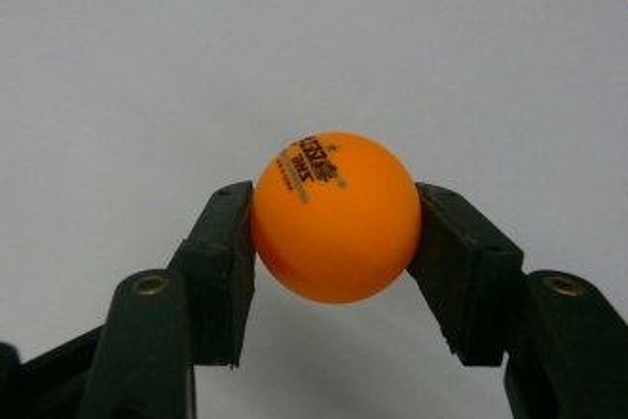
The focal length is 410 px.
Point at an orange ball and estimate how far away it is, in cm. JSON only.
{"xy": [334, 217], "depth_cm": 6.9}
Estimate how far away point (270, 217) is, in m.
0.074
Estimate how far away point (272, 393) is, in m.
0.146
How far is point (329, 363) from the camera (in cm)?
15.2
